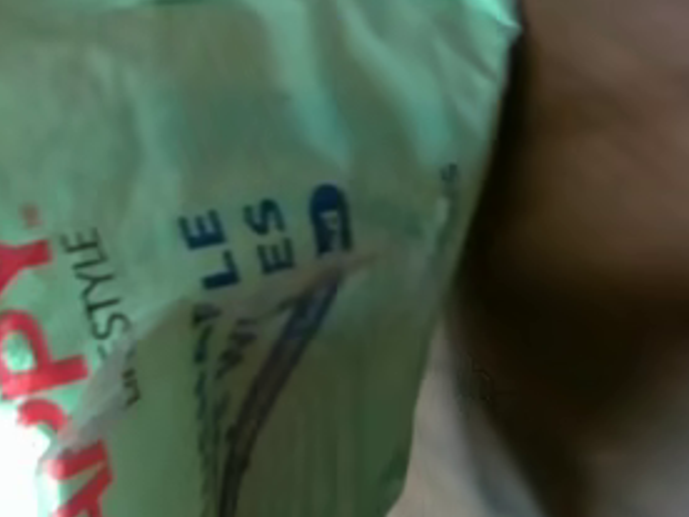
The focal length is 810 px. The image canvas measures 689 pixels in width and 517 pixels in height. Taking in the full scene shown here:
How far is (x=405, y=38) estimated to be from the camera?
0.09 metres

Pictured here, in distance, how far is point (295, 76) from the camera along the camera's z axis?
0.09 metres

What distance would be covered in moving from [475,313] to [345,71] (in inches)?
1.67

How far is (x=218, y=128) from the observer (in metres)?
0.08

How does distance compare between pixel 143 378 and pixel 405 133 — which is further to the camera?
pixel 405 133

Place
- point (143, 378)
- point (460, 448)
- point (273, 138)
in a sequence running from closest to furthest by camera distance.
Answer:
1. point (143, 378)
2. point (273, 138)
3. point (460, 448)

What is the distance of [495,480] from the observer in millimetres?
125

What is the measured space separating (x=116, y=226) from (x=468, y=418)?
6.7 cm

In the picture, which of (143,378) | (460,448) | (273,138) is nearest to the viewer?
(143,378)

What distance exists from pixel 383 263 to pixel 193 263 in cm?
2.2

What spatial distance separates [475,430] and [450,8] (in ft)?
0.20

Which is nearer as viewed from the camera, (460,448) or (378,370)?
(378,370)

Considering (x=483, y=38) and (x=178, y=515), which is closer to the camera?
(x=178, y=515)

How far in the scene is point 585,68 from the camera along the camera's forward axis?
89 millimetres

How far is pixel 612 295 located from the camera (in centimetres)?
9.8

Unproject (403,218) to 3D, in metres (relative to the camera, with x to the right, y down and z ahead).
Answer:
(0.006, -0.004, 0.090)

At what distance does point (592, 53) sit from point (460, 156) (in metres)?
0.02

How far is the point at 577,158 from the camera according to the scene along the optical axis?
0.309ft

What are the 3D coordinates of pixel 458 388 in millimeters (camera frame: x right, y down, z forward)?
(16, 19, 124)

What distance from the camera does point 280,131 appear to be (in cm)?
8.4

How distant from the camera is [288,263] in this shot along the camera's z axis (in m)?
0.09

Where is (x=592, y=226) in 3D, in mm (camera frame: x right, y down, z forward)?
(26, -3, 96)
